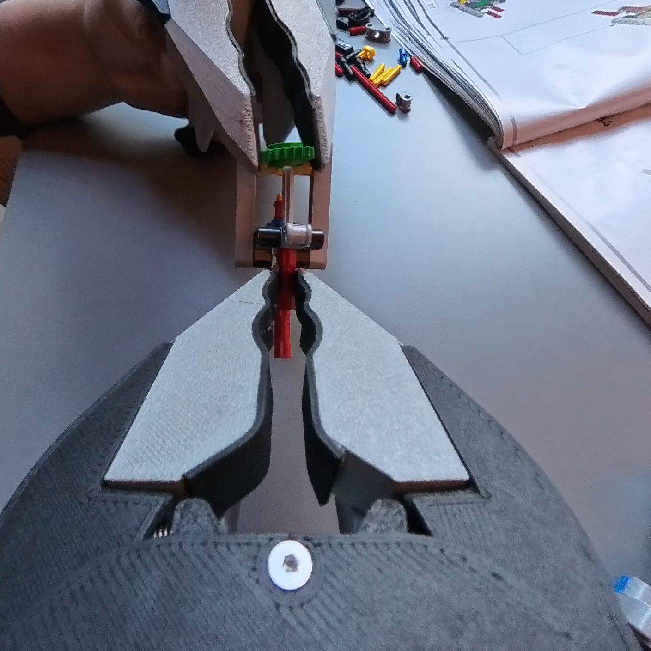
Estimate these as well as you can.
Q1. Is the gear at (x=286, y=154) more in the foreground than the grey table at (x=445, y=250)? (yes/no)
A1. yes

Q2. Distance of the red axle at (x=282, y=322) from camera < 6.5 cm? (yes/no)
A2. no

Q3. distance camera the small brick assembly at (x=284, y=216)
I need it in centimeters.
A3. 13.8 cm

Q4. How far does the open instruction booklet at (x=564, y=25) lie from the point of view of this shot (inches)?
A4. 11.1 in

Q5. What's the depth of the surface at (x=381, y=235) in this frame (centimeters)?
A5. 22.0 cm

